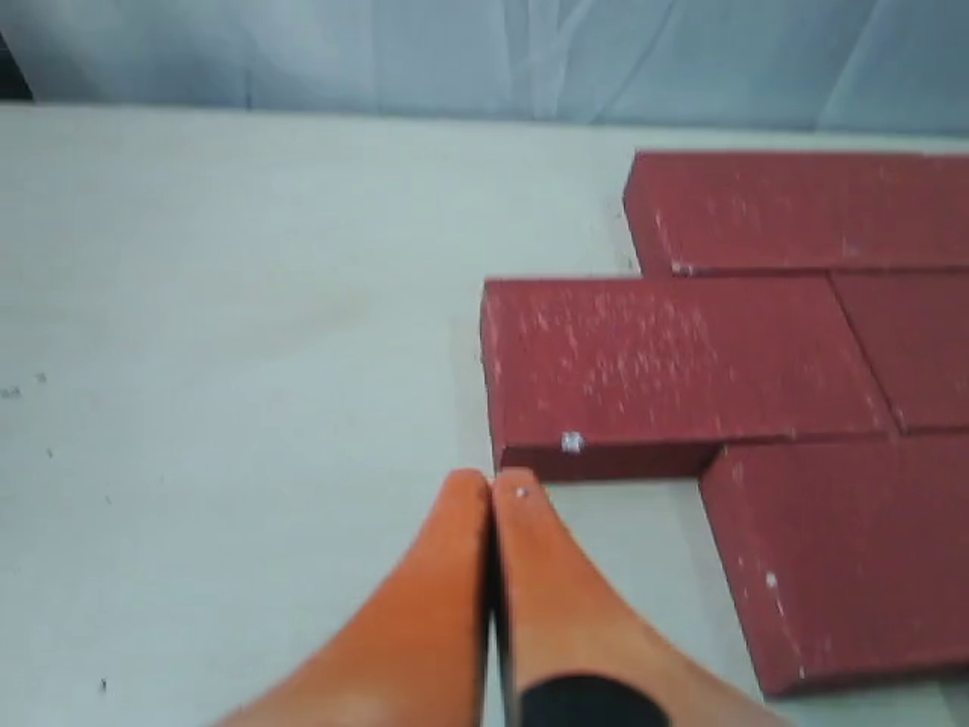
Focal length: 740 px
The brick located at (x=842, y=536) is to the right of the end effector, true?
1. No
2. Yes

2

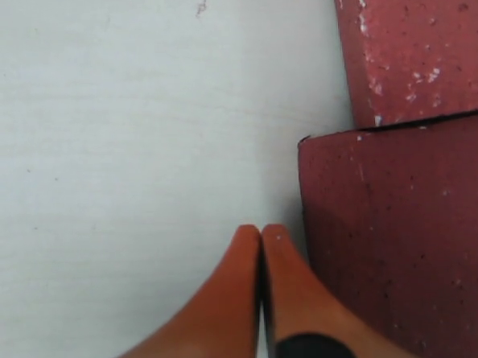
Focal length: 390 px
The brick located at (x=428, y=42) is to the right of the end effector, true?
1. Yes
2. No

1

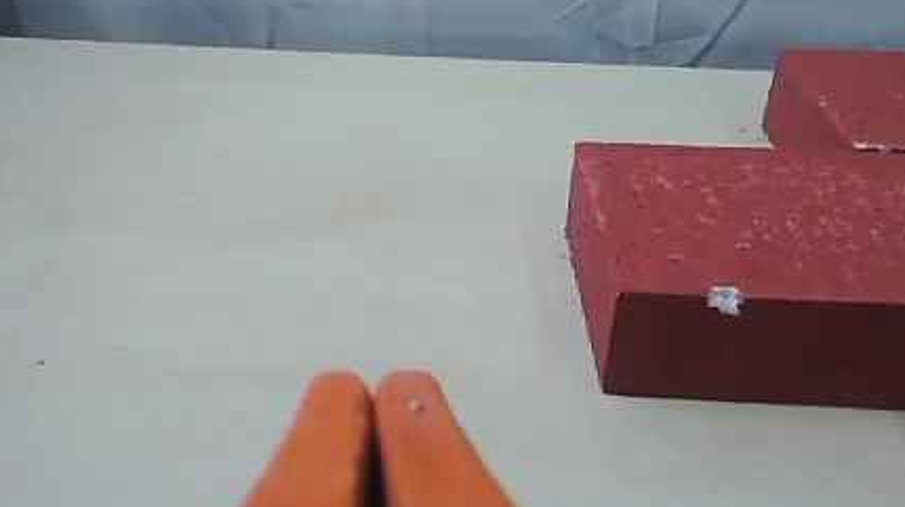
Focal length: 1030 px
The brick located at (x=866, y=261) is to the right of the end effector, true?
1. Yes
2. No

1

